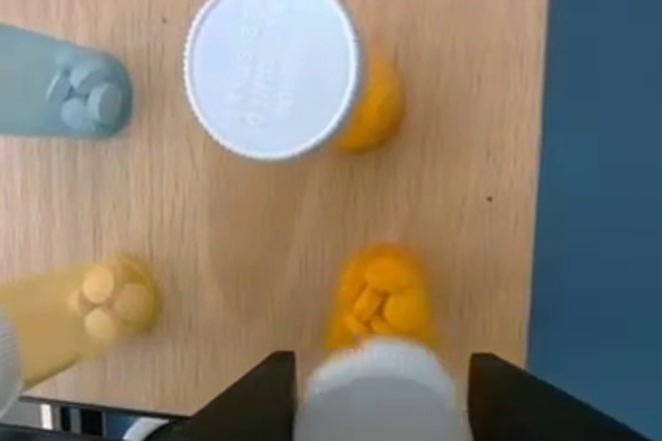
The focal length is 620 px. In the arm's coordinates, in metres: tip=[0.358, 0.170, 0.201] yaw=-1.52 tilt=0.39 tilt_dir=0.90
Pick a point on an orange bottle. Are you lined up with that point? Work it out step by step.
Orange bottle: at (380, 390)
Where the gripper would land: (385, 378)
Offset right in the image ≈ 0.003 m
Offset up in the image ≈ 0.003 m
Image right, in the arm's axes = (cos(yaw), sin(yaw)) = (cos(-1.52), sin(-1.52)) = (0.051, -0.999)
Image up, in the arm's axes = (-sin(yaw), cos(yaw)) = (0.999, 0.051)
Move = offset right * image right + offset up * image up = 0.003 * (0.051, -0.999) + 0.003 * (0.999, 0.051) = (0.003, -0.003) m
Goal = tip + move = (0.358, 0.170) + (0.003, -0.003) = (0.361, 0.167) m
Distance to move = sqrt(0.003^2 + (-0.003)^2) = 0.004 m
Lined up (within 0.02 m)? 0.004 < 0.02, so yes
